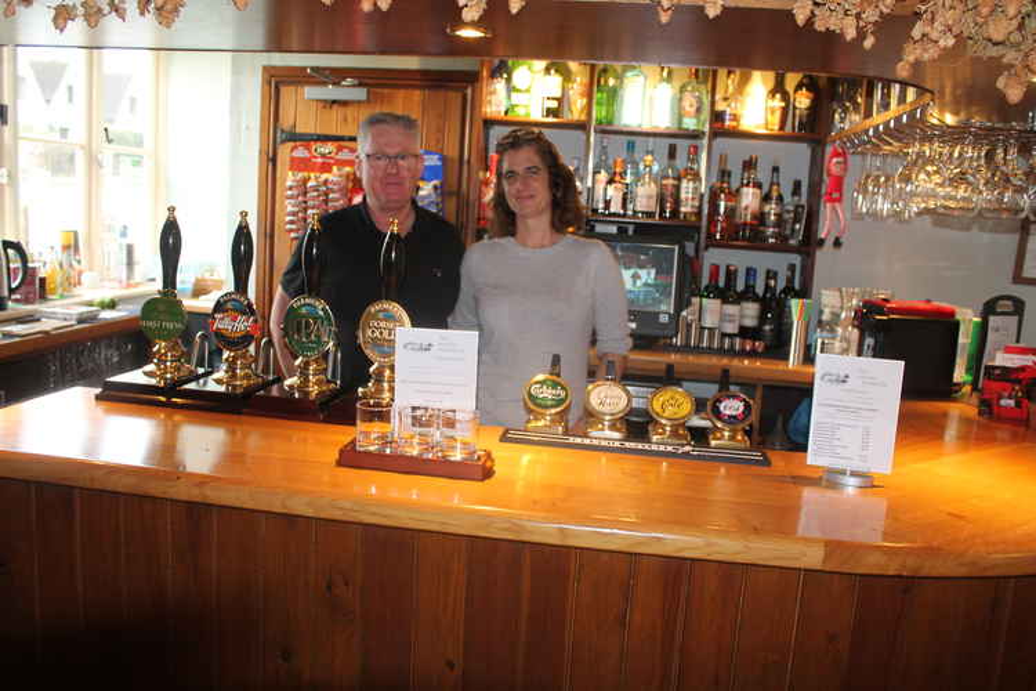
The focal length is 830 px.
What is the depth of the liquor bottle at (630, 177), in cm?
415.8
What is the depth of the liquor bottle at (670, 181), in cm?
410.2
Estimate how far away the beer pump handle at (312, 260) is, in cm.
213.1
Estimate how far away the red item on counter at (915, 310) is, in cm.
297.1
